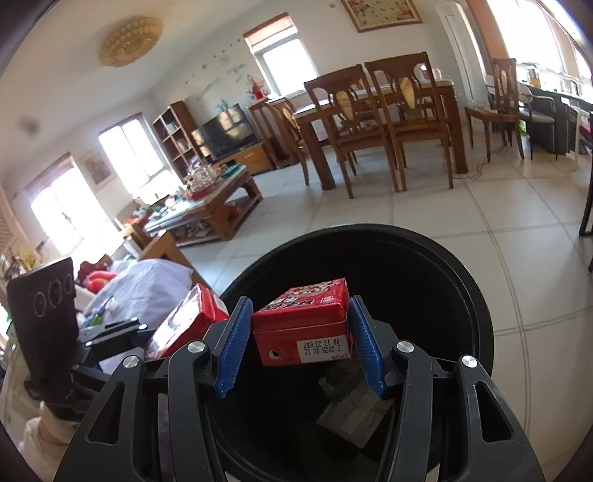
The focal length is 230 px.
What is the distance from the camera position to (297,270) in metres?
0.296

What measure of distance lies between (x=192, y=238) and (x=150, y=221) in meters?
0.729

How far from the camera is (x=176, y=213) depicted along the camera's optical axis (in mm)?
2086

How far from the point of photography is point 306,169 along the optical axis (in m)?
2.273

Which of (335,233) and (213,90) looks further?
(213,90)

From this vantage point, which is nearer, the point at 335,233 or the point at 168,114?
the point at 335,233

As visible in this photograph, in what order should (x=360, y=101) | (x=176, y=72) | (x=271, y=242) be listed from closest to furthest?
(x=360, y=101) → (x=271, y=242) → (x=176, y=72)

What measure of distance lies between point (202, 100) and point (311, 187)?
2.956m

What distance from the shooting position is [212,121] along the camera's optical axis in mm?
3234

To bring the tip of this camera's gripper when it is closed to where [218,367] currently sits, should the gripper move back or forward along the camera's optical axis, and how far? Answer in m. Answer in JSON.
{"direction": "back", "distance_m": 0.057}

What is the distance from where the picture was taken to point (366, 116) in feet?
4.817

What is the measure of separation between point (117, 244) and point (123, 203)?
0.708 metres

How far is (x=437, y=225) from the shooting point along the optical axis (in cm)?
118.8

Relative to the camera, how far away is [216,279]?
1687 millimetres

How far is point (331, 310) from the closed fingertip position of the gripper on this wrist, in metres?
0.027

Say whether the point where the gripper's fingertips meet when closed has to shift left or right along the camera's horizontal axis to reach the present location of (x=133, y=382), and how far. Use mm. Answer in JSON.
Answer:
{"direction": "left", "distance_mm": 56}

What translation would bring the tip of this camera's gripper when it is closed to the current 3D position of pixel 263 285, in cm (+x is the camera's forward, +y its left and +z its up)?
(16.1, 4.4, -1.0)

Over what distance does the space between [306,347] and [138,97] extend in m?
5.420

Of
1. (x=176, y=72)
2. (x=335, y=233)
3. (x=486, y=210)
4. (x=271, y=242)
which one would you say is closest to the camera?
(x=335, y=233)

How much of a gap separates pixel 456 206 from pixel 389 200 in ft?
1.669

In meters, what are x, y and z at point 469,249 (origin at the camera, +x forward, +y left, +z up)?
(0.960, -0.912, -0.003)

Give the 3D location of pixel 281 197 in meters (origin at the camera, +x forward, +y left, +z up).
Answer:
(2.388, 0.164, 0.542)

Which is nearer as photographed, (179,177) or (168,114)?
(168,114)

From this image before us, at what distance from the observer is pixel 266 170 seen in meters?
3.395

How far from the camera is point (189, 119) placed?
11.478 ft

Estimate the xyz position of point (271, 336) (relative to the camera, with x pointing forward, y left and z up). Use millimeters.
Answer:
(119, 14, -48)

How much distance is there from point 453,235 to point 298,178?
6.309ft
